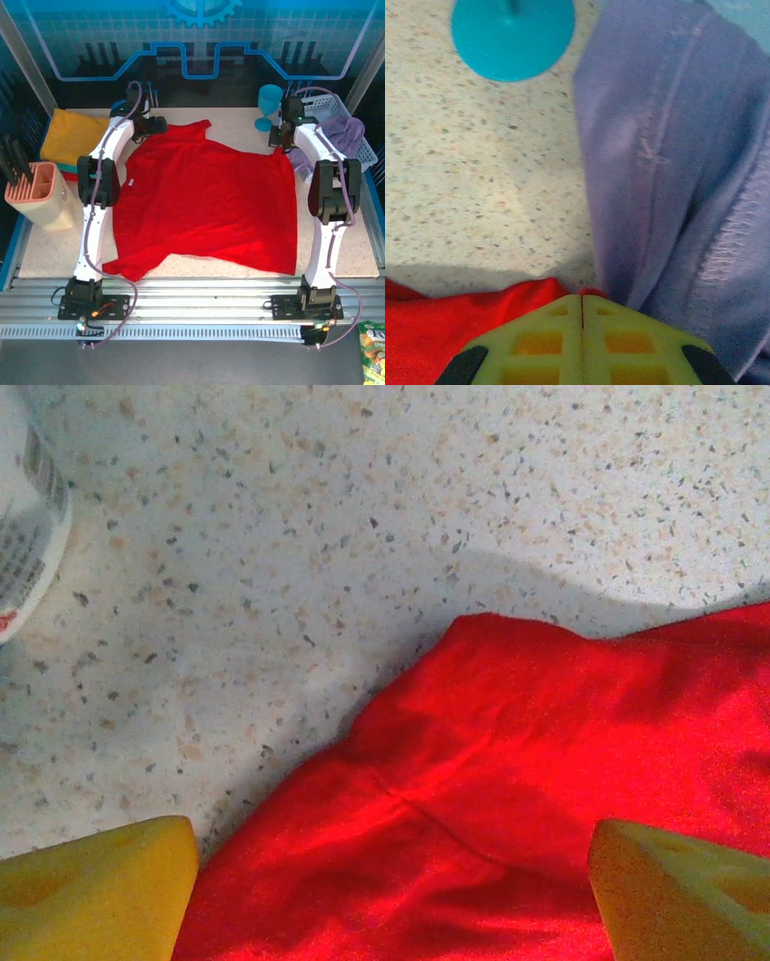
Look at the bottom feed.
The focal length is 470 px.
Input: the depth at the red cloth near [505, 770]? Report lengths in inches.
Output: 5.2 in.
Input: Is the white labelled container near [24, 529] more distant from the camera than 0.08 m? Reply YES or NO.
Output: YES.
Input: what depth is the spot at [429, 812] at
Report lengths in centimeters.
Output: 13.1 cm.
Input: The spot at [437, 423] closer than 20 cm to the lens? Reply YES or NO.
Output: YES.
